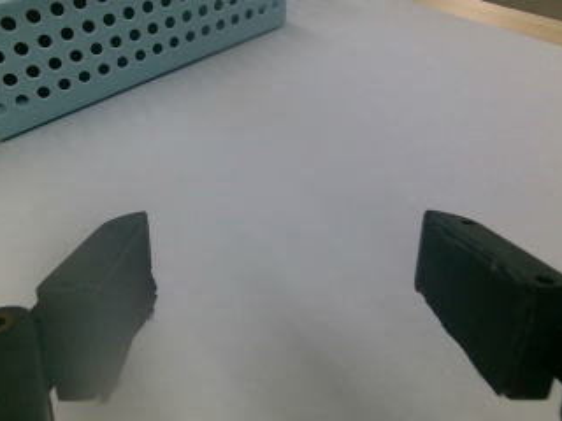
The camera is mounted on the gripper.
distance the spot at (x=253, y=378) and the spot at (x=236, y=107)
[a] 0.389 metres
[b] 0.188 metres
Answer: b
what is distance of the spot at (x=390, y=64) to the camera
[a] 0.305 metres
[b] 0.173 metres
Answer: a
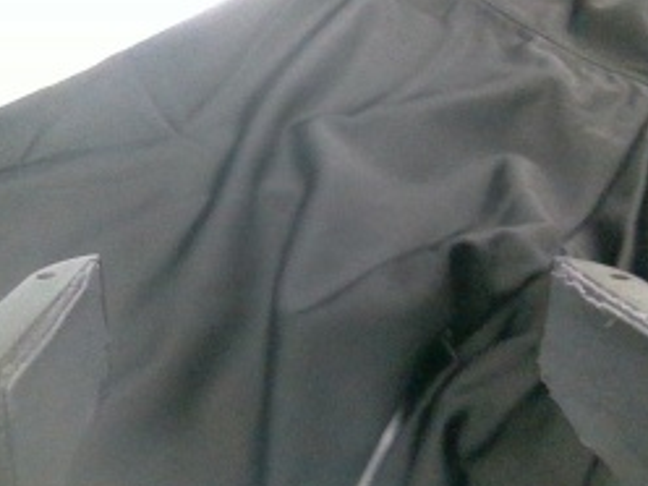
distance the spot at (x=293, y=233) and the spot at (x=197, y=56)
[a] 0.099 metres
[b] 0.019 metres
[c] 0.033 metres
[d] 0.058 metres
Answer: a
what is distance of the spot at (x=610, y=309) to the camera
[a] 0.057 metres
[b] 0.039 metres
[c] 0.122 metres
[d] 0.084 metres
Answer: d
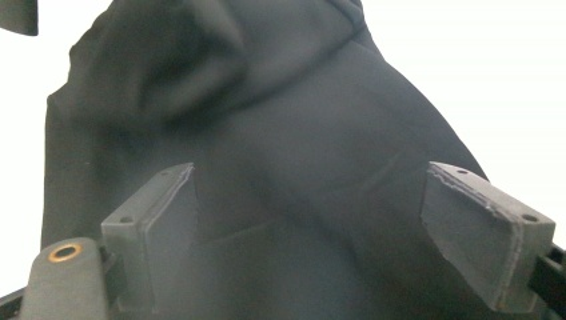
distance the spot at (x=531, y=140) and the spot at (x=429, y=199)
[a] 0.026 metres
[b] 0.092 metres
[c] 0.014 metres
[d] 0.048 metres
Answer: b
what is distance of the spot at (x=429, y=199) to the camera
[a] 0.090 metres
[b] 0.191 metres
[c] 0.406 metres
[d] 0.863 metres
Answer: a
